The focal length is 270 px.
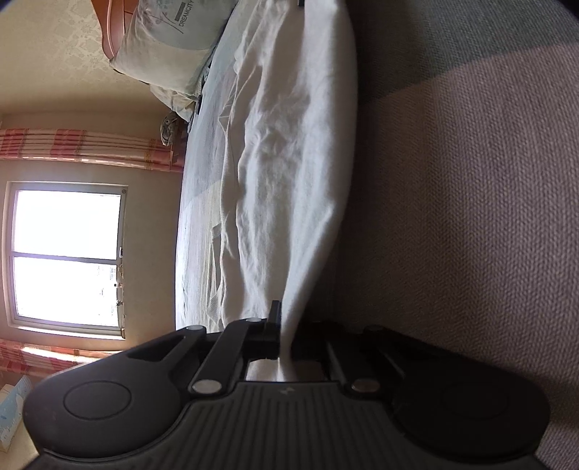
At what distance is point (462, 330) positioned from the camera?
65mm

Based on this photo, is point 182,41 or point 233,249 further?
point 182,41

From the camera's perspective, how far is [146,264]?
2.165m

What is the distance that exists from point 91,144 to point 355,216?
8.165 feet

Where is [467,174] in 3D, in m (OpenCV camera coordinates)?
(0.055, -0.021, 0.066)

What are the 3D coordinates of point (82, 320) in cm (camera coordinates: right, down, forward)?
(-196.9, 74.2, 198.2)

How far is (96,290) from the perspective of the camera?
80.82 inches

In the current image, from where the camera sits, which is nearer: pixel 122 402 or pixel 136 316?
pixel 122 402

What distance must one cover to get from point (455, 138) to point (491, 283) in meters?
0.046

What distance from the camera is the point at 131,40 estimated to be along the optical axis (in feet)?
2.014

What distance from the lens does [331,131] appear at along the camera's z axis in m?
0.100

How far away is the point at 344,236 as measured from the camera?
4.73 inches

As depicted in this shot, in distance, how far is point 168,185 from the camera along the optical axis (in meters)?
2.193

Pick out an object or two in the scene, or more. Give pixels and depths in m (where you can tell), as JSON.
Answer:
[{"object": "wrinkled white garment", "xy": [290, 163], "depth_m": 0.157}, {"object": "pale bed sheet", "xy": [203, 188]}, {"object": "grey-brown woven bed cover", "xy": [470, 217], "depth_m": 0.066}]

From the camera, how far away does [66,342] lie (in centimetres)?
179.0

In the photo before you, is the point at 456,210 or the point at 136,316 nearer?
the point at 456,210

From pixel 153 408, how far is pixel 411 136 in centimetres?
11.4

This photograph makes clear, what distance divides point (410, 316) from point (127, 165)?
95.30 inches
